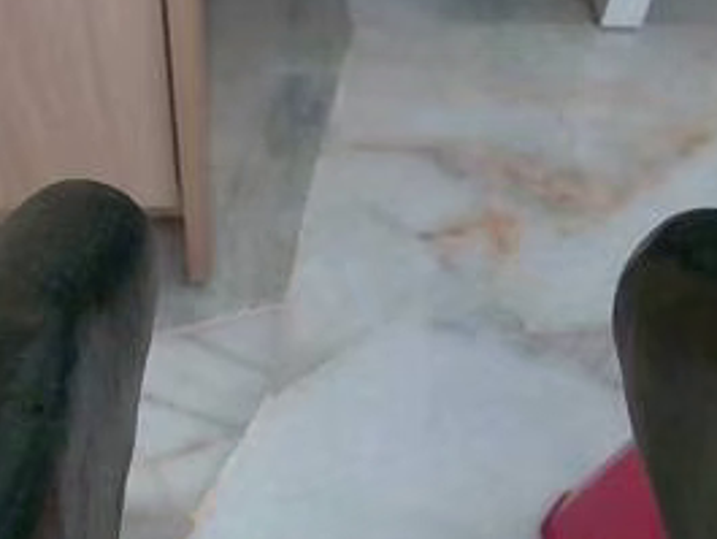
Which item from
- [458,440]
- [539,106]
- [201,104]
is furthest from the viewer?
[539,106]

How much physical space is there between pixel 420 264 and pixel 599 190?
0.544 ft

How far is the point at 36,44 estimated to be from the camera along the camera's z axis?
23.06 inches

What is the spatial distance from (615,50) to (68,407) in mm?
958

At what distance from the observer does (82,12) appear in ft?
1.867

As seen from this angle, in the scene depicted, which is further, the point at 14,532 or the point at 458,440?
the point at 458,440

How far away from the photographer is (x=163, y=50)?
600 millimetres

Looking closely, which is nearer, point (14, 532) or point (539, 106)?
point (14, 532)

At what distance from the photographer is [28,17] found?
1.865ft

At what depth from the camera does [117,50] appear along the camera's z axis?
1.957 feet

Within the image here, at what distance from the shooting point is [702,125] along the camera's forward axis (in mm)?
929

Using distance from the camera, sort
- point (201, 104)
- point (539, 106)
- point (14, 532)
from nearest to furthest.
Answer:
point (14, 532) < point (201, 104) < point (539, 106)

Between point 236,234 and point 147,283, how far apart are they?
0.725 m

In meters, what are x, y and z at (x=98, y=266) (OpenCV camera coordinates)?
(-0.021, 0.000, 0.088)

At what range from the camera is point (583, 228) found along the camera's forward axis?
33.75 inches

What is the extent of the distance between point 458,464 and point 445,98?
331 millimetres

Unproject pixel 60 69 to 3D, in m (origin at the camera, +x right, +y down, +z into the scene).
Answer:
(-0.167, -0.113, 0.604)

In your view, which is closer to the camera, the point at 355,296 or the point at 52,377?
the point at 52,377

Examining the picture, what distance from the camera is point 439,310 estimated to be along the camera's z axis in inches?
31.59

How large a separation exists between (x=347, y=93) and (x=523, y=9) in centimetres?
19.6

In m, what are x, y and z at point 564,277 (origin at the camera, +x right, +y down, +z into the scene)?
(0.153, 0.005, 0.830)

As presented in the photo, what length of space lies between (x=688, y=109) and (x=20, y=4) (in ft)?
1.945

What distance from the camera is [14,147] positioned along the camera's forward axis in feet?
2.145
